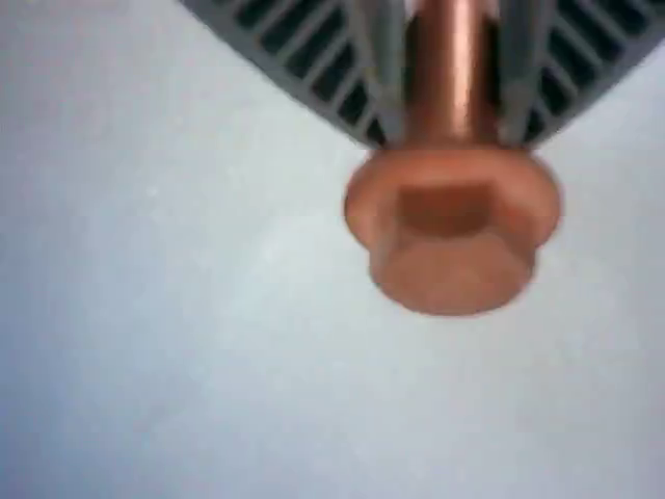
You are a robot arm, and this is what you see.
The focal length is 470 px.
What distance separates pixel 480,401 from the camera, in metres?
0.164
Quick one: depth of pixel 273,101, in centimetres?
14.5
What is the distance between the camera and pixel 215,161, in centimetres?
15.0
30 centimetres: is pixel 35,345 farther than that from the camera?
No.
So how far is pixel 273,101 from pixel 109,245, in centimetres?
7.3
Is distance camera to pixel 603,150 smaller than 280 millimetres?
Yes.
